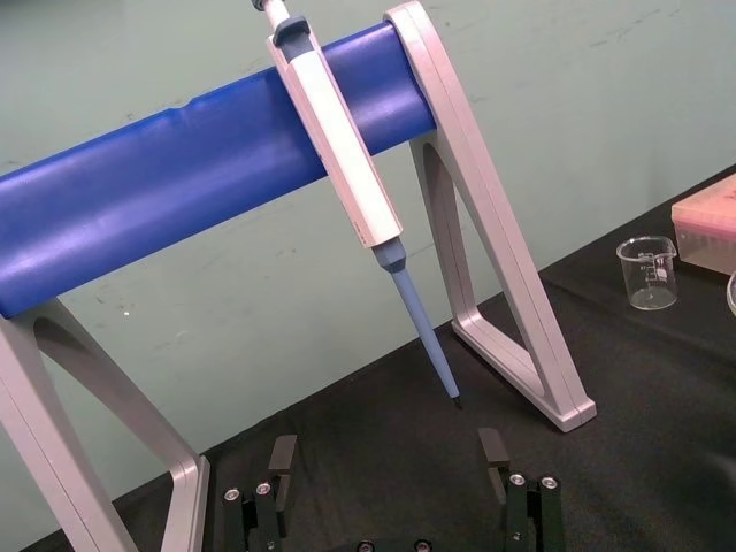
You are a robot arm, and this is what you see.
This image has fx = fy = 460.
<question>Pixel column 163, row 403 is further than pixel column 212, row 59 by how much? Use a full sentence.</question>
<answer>The depth of pixel column 163, row 403 exceeds that of pixel column 212, row 59 by 9.3 centimeters.</answer>
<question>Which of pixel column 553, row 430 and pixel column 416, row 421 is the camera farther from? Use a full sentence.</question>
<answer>As for pixel column 553, row 430 and pixel column 416, row 421, the farther away is pixel column 416, row 421.</answer>
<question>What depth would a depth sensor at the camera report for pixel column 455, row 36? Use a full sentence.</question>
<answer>Along the camera's viewing axis, pixel column 455, row 36 is 65.6 centimeters out.</answer>
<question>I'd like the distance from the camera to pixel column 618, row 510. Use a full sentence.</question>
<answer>In camera coordinates, pixel column 618, row 510 has a depth of 21.9 centimeters.</answer>
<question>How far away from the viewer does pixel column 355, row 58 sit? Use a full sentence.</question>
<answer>The estimated depth of pixel column 355, row 58 from the camera is 25.9 centimeters.</answer>
